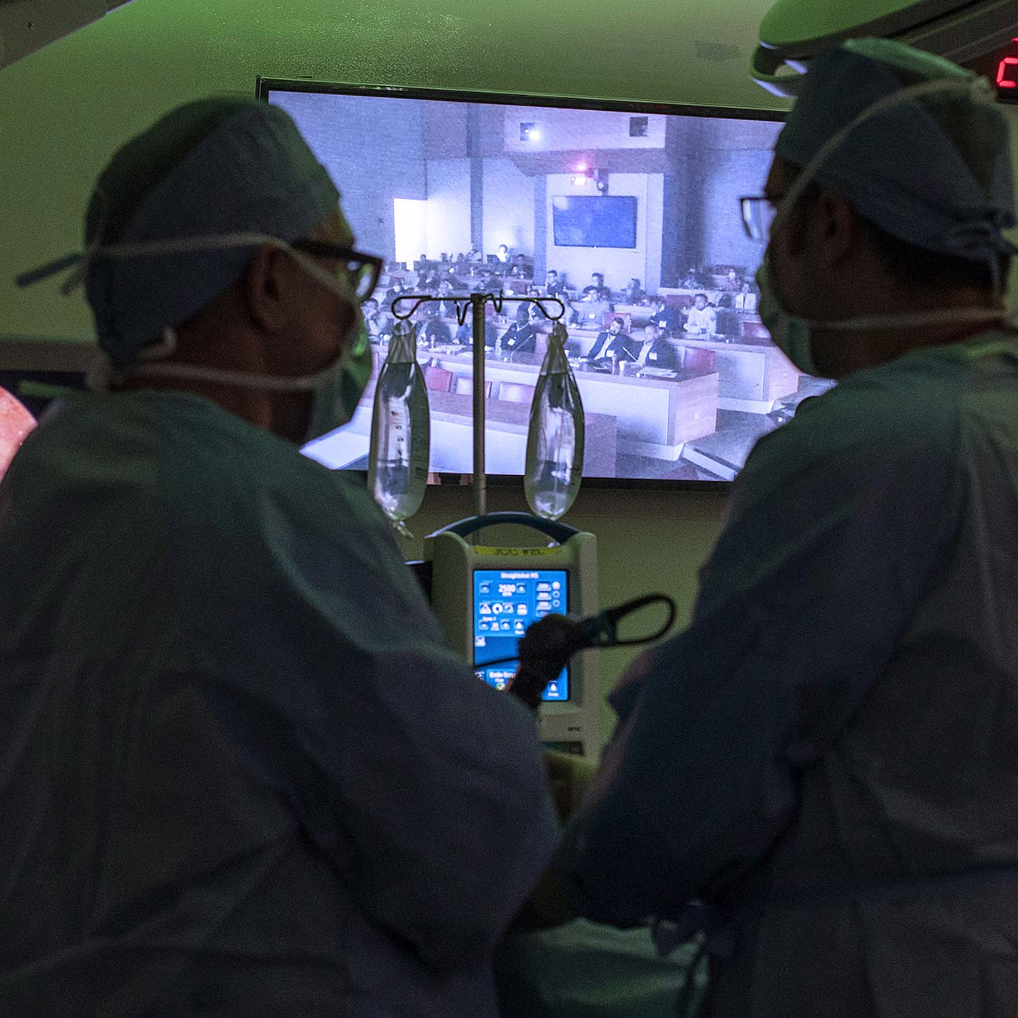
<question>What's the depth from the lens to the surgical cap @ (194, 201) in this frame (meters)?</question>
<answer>about 2.31 m</answer>
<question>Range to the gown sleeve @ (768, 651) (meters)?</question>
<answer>about 2.32 m</answer>
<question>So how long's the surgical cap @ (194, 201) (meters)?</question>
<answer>about 0.25 m</answer>
